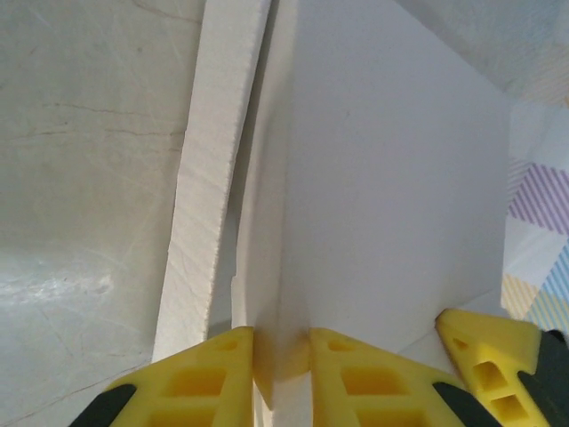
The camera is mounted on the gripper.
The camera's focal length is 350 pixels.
[request] how far away is the point at <268, 342> from the camera in this shot
[reply] ~93 mm.
[request] I'd like to know the distance between the point at <268, 342> and the point at <192, 190>.
[reply] ~49 mm.
[request] What is the depth value of the point at <70, 126>?
[reply] ~84 mm.
[request] What's the range from the camera to the point at <25, 160>?
[reply] ~81 mm.
[request] Is it the case that the point at <462, 327> is closer to the camera than the point at <113, 146>?
[reply] No.
[request] I want the one farther from the camera, the point at <391, 187> or the point at <192, 190>.
[reply] The point at <391, 187>.
[request] Could you work out the distance between the point at <462, 327> and the point at <70, 126>?
[reply] ~160 mm.
[request] Tell me the distance between the point at <113, 146> and the point at <391, 187>.
[reply] ~98 mm.
